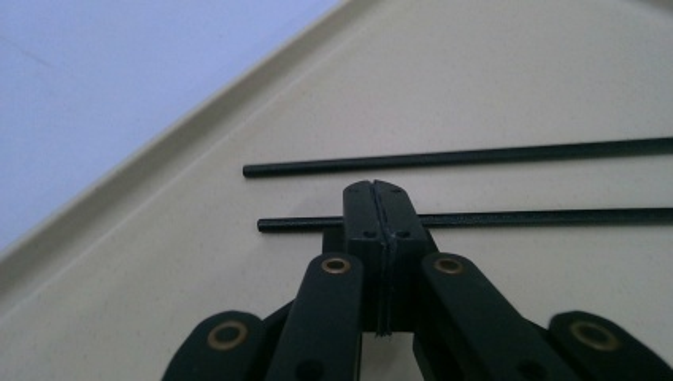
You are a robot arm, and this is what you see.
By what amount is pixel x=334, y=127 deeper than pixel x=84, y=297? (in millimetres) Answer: 28 mm
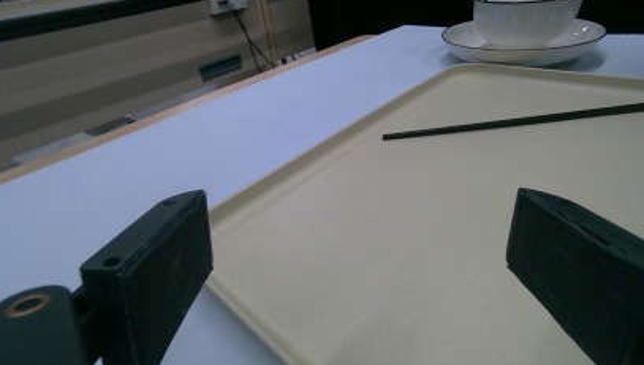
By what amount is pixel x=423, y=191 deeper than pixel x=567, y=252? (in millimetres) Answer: 154 mm
